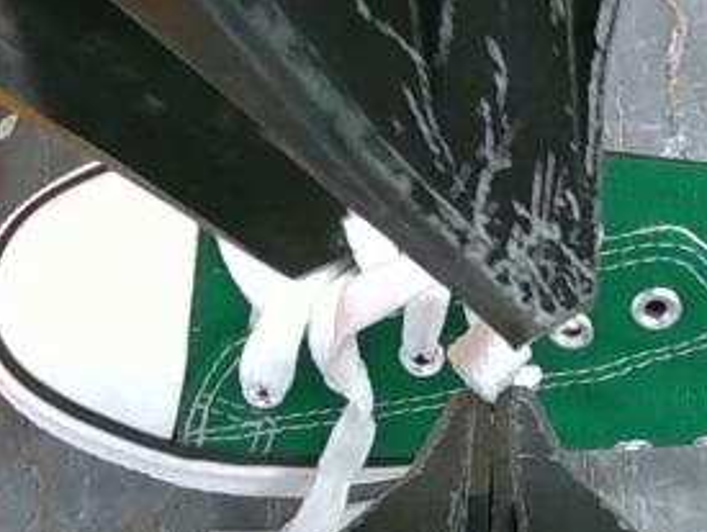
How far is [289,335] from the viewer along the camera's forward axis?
21.7 centimetres

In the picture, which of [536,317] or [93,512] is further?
[93,512]

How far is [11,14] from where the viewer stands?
0.107 metres

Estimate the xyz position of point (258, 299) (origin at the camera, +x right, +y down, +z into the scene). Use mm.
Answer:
(-20, 7, 225)

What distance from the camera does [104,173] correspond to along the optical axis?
0.251m

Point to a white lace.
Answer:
[497,361]

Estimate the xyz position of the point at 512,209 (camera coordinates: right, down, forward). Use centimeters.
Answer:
(1.6, -0.6, 9.9)

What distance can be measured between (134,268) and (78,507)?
0.236ft

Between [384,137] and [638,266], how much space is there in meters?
0.114

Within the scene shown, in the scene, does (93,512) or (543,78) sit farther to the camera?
(93,512)

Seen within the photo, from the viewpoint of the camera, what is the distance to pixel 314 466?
0.766 ft

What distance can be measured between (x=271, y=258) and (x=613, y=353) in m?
0.087

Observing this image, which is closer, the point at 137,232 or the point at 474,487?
the point at 474,487

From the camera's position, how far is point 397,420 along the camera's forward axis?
0.220 meters

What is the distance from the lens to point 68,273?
0.239m

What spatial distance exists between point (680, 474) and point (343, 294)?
3.95 inches

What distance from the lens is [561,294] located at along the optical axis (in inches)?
4.24

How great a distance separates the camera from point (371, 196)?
8.9 centimetres
